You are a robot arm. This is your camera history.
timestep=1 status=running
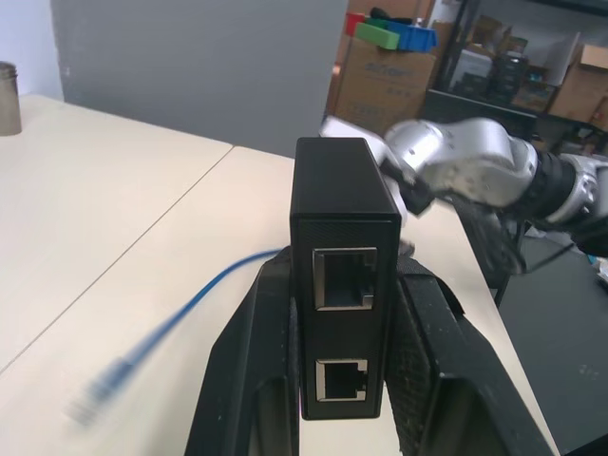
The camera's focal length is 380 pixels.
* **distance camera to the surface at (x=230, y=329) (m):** 0.07
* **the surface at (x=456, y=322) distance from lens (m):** 0.06
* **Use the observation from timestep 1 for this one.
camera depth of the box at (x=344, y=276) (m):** 0.07
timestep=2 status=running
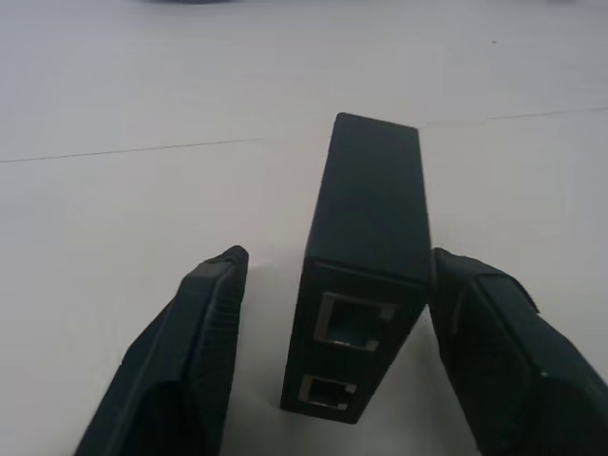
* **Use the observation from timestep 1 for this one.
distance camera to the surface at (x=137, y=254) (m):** 0.38
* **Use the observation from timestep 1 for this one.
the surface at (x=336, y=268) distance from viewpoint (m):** 0.07
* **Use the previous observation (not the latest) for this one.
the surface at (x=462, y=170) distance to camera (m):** 0.31
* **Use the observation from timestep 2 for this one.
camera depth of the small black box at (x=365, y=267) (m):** 0.06
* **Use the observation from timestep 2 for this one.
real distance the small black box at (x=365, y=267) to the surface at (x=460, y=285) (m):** 0.03
